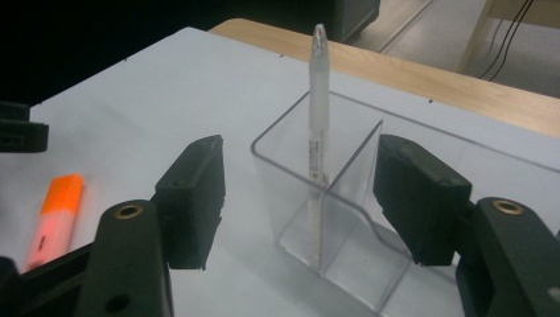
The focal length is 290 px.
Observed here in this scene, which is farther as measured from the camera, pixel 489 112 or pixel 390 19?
pixel 390 19

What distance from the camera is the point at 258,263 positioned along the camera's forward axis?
0.204 meters

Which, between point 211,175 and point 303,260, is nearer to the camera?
point 211,175

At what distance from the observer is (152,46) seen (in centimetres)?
44.5

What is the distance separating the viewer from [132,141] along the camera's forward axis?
0.985ft

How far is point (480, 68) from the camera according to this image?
1.475 metres

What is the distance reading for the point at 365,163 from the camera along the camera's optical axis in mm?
155

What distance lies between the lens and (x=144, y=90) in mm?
364

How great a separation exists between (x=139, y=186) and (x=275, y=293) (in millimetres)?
156

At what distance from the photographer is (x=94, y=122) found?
0.329 meters

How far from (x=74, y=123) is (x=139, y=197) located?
0.520ft

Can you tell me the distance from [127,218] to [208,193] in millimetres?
23

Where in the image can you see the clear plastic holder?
(330,218)

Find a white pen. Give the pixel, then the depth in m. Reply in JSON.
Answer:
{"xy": [317, 132], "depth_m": 0.163}

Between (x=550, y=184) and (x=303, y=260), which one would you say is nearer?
(x=550, y=184)

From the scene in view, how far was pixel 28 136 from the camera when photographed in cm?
22.5

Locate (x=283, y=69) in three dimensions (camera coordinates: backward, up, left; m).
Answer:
(-0.369, 0.114, -0.005)

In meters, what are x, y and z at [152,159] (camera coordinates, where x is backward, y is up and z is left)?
(-0.281, -0.001, 0.125)

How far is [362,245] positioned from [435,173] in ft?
0.207
